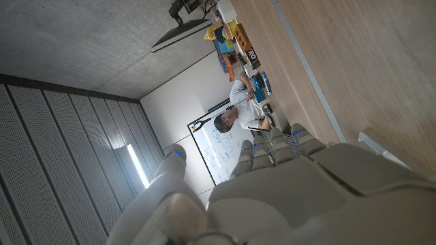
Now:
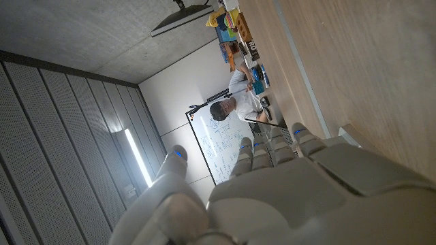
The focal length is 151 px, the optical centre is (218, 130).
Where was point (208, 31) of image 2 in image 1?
[206, 44]
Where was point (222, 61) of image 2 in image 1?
[221, 72]
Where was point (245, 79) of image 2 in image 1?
[245, 88]
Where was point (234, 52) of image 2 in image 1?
[232, 63]
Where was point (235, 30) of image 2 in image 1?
[233, 41]
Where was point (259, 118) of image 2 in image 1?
[261, 126]
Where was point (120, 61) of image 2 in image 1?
[121, 78]
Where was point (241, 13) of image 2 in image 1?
[239, 24]
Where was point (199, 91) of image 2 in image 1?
[200, 103]
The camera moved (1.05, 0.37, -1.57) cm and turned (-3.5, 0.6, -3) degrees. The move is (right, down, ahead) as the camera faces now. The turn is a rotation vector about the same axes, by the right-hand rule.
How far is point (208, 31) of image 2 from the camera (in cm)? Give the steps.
Same point in image 1: (206, 44)
Lens distortion: small, but non-square pixels can throw off triangulation
Estimated depth ≈ 197.7 cm
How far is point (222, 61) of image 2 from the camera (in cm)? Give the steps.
Same point in image 1: (221, 72)
Lens distortion: small, but non-square pixels can throw off triangulation
Estimated depth ≈ 222.9 cm
